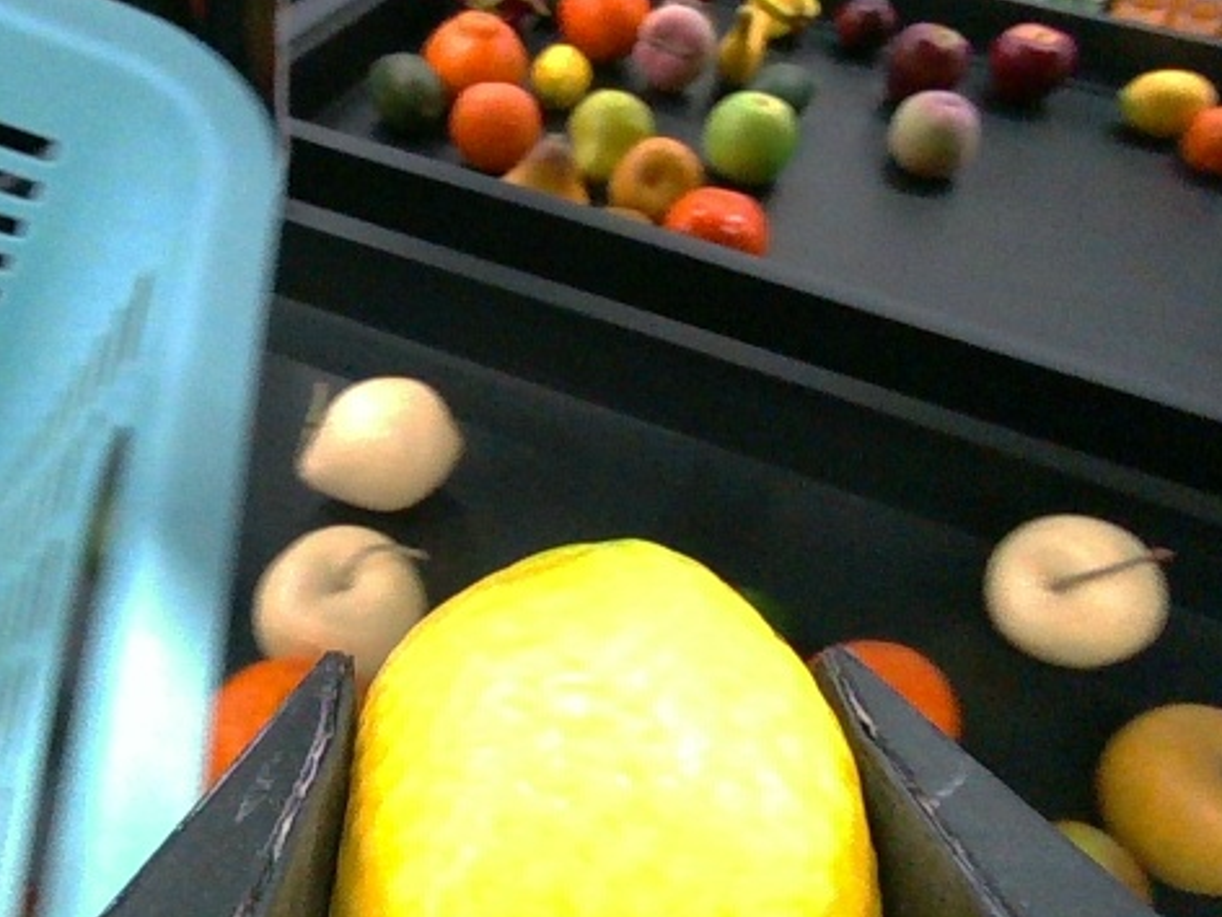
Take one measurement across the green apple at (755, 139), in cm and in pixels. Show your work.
Real size ≈ 8.3 cm
Edges: (705, 123), (793, 152)
Size in pixels = sqrt((793 - 705)^2 + (152 - 123)^2) = 93 px
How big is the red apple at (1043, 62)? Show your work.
Real size ≈ 8.5 cm
Edges: (990, 62), (1075, 62)
Size in pixels = 1075 - 990 = 85 px
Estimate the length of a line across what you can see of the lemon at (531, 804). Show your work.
Real size ≈ 4.2 cm
Edges: (350, 804), (860, 804)
Size in pixels = 860 - 350 = 510 px
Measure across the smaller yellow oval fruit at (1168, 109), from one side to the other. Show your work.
Real size ≈ 6.9 cm
Edges: (1168, 71), (1168, 138)
Size in pixels = 138 - 71 = 67 px
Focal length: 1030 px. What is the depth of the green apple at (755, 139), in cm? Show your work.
Distance from the camera = focal length * real size / size in pixels = 1030 * 8.3 / 93 = 91.9 cm
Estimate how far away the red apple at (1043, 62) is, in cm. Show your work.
Distance from the camera = focal length * real size / size in pixels = 1030 * 8.5 / 85 = 103.0 cm
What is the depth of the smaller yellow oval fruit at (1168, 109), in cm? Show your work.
Distance from the camera = focal length * real size / size in pixels = 1030 * 6.9 / 67 = 106.1 cm
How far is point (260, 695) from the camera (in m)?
0.431
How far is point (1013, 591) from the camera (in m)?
0.561
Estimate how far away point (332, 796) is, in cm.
8.2
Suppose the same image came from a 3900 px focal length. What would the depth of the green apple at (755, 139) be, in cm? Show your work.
Distance from the camera = focal length * real size / size in pixels = 3900 * 8.3 / 93 = 348.1 cm
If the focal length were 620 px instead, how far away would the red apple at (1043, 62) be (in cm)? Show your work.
Distance from the camera = focal length * real size / size in pixels = 620 * 8.5 / 85 = 62.0 cm
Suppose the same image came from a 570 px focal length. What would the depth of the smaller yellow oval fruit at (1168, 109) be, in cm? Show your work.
Distance from the camera = focal length * real size / size in pixels = 570 * 6.9 / 67 = 58.7 cm
